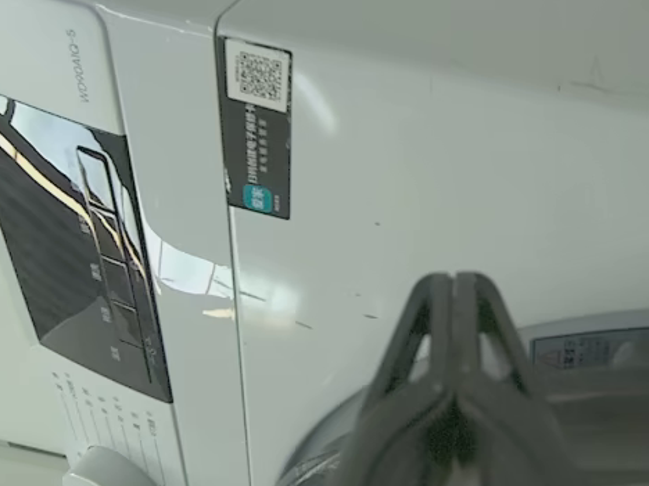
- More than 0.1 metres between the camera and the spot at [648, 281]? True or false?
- true
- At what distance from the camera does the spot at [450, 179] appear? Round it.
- approx. 0.24 metres
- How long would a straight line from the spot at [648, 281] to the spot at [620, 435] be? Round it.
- approx. 0.06 metres
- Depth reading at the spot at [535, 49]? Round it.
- approx. 0.24 metres
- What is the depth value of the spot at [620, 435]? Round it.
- approx. 0.24 metres
